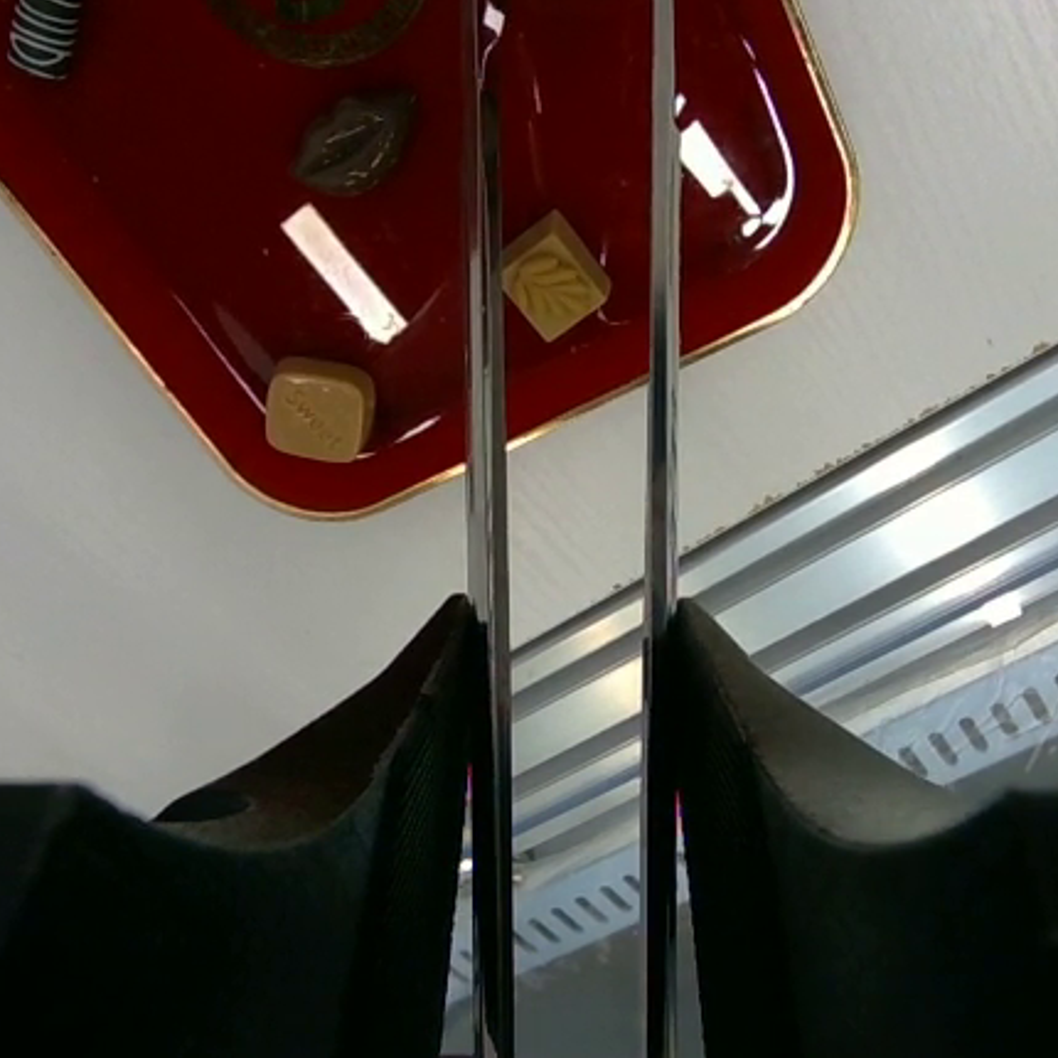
[request] Direction check: does moving the tan cube at x=554, y=279 to the red tray at x=143, y=163 mean going left or right in the image?
[reply] Left
[request] Would the robot find the tan cube at x=554, y=279 narrow enough for its fingers, which open to 3.8 cm?
[reply] Yes
